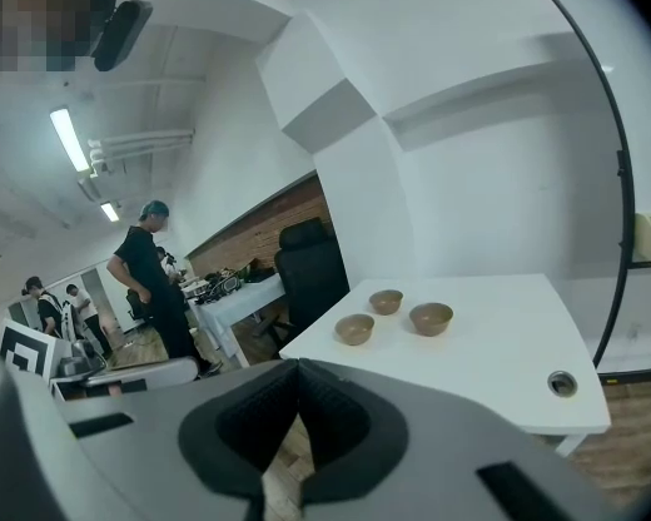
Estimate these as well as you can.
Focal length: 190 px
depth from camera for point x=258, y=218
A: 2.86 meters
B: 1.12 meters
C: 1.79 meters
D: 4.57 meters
C
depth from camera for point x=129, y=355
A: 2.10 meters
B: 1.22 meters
A
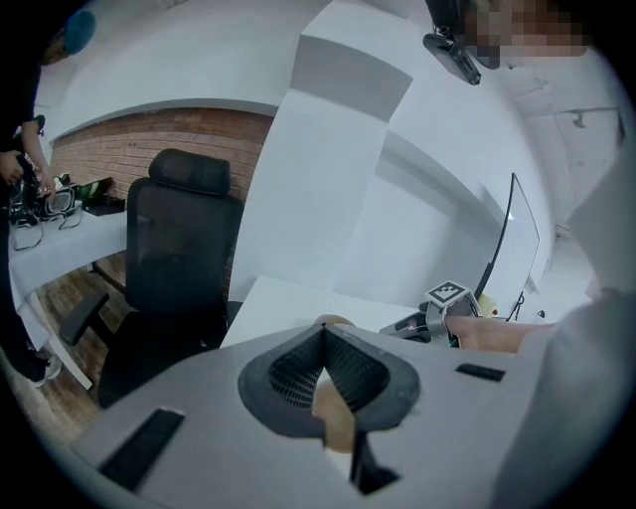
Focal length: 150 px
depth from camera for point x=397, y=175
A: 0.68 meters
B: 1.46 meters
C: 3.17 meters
A
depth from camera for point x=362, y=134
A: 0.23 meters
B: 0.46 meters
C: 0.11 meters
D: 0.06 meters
B
